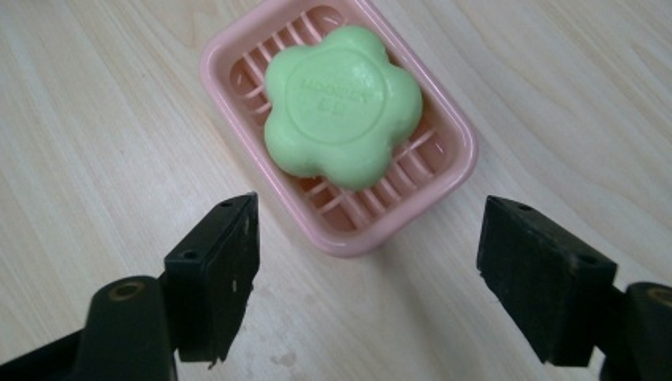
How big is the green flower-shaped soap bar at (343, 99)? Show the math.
Real size ≈ 6.3 cm
Edge pixels: (341, 186), (345, 27)
Apparent size = √((345 - 341)² + (186 - 27)²) = 159 px
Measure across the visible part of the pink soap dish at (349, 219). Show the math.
Real size ≈ 8.4 cm
Edge pixels: (260, 168), (412, 54)
Apparent size = √((412 - 260)² + (168 - 54)²) = 190 px
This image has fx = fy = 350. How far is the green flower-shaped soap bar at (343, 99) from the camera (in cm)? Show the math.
Depth = focal length × real size / apparent size = 350 × 6.3 / 159 = 13.9 cm
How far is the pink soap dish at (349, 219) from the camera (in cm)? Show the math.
Depth = focal length × real size / apparent size = 350 × 8.4 / 190 = 15.5 cm
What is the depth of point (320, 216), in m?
0.156
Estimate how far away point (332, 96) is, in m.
0.131
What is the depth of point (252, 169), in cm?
18.5
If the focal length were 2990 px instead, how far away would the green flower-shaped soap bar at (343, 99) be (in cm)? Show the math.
Depth = focal length × real size / apparent size = 2990 × 6.3 / 159 = 118.5 cm
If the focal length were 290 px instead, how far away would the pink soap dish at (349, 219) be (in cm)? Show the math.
Depth = focal length × real size / apparent size = 290 × 8.4 / 190 = 12.8 cm
